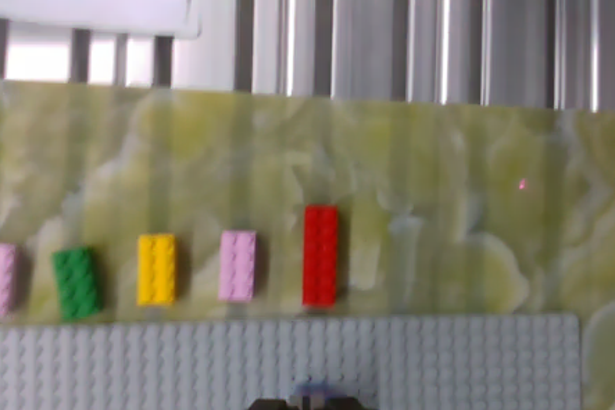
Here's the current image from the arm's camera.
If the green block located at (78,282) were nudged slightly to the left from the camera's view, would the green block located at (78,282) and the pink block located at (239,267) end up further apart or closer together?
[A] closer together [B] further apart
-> B
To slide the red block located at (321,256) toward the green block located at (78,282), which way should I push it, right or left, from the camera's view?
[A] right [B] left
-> B
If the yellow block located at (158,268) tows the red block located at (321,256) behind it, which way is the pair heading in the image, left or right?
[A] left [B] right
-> A
